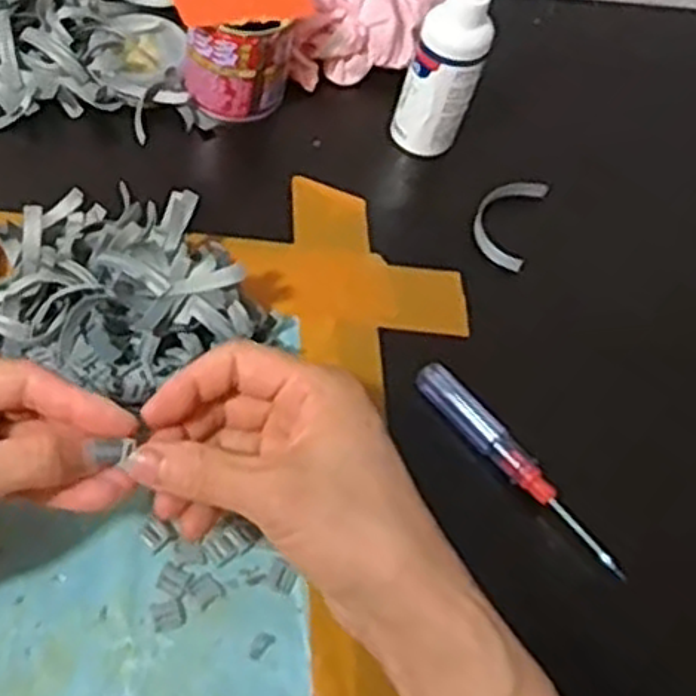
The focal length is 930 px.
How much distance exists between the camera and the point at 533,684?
1.140ft

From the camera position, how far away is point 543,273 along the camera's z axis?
54.9cm

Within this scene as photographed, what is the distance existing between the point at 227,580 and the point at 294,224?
0.21 meters

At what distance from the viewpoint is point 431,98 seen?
54.3 cm

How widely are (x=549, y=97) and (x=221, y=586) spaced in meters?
0.40

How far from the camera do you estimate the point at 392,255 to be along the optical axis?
0.53 meters

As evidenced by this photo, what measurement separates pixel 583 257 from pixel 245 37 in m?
0.23

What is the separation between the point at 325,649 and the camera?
1.338 ft

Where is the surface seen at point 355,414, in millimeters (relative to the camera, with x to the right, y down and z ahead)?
(1, 23, 359)

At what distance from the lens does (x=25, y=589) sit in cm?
39.1

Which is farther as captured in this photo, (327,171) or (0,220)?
(327,171)

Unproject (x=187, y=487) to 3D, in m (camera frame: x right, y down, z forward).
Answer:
(-0.061, 0.051, 0.355)

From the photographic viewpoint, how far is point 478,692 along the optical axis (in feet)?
1.11

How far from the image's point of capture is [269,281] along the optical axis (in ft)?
1.65

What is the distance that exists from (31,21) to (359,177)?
23.2cm

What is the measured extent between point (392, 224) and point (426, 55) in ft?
0.33

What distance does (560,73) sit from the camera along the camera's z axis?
25.84 inches

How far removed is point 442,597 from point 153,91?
1.148ft

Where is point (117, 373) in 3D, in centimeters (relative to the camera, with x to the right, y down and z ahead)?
(-11.2, 1.2, 44.5)
